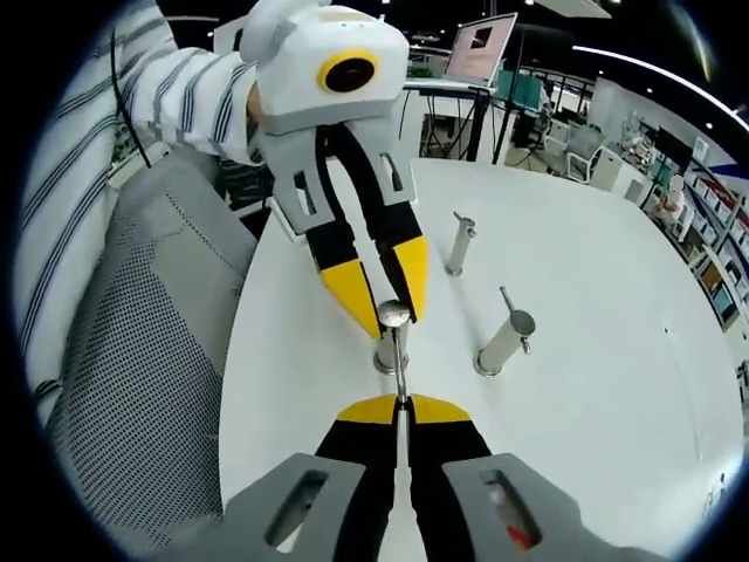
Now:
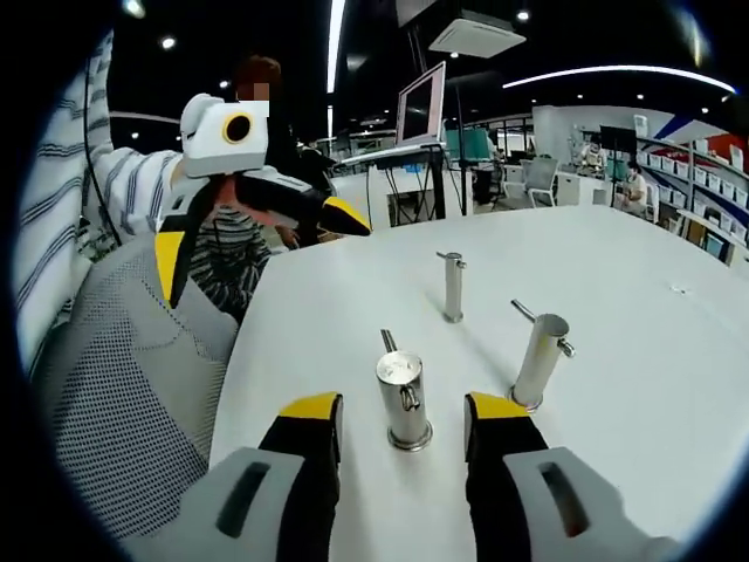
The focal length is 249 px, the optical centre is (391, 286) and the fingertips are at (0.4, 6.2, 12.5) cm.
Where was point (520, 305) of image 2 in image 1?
[506, 292]
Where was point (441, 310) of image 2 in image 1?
[444, 261]
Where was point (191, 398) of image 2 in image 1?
[209, 313]
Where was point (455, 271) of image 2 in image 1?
[465, 236]
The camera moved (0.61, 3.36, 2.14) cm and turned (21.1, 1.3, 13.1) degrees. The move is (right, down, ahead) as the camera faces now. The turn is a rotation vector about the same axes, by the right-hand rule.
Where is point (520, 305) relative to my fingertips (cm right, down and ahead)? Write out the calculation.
In image 1: (506, 292)
Lens distortion: small
With the camera's turn undone = (506, 292) rotated by (-21.1, -1.3, -13.1) degrees = (515, 359)
Shift in y = 359 - 305 = 54 px
Pixels from centre = 359 - 286 = 73 px
Depth = (focal length · move down - pixels from centre · move ahead) / shift = (249 · 3.36 - 73 · 2.14) / 54 = (836.64 - 156.22) / 54 = 680.42 / 54 = 12.6 cm
Right of the camera ≈ 7.2 cm
Down from the camera ≈ 1.0 cm
From the fingertips = (right, down, depth) - fingertips = (7.2, 1.0, 12.6) - (0.4, 6.2, 12.5) = (6.8, -5.2, 0.1) cm
Would the fingertips close on that exact spot? no
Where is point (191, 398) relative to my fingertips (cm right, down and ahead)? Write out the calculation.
In image 1: (209, 313)
Lens distortion: too large to triangulate
Estimated depth ≈ 14.7 cm
Right of the camera ≈ -17.5 cm
Down from the camera ≈ 9.8 cm
From the fingertips = (right, down, depth) - fingertips = (-17.5, 9.8, 14.7) - (0.4, 6.2, 12.5) = (-17.9, 3.6, 2.2) cm
Would the fingertips close on that exact spot? no
